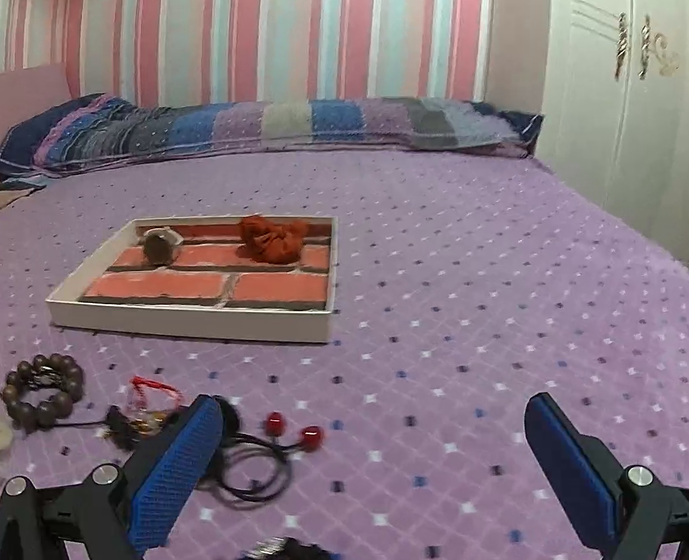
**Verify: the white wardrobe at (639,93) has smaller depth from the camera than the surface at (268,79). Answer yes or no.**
yes

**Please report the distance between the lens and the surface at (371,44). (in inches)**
Roughly 59.1 in from the viewpoint.

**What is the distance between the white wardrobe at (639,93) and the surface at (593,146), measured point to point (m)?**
I get 0.360 m.

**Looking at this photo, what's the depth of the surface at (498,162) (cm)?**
Approximately 109.6 cm.

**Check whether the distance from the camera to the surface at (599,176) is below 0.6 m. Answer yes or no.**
no

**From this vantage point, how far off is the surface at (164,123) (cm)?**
112.2 cm or so.

